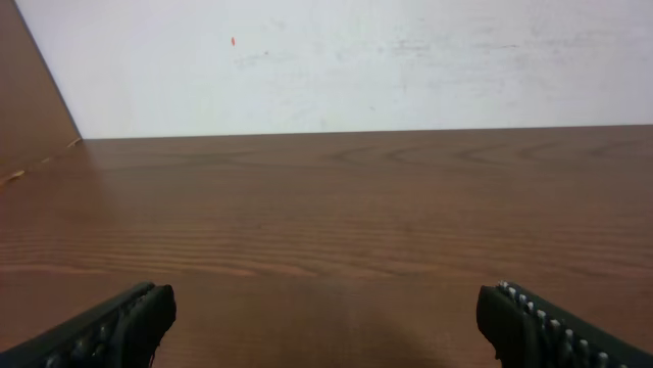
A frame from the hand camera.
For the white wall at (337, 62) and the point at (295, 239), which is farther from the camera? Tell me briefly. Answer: The white wall at (337, 62) is farther.
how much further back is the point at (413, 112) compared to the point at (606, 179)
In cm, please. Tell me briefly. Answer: Depth difference is 15.1 centimetres.
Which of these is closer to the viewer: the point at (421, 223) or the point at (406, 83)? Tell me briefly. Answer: The point at (421, 223) is closer.
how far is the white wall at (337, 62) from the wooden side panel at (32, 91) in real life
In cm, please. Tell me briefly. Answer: Somewhere around 52.0 centimetres.
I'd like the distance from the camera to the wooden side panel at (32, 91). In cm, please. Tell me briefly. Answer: Looks like 55.8 centimetres.
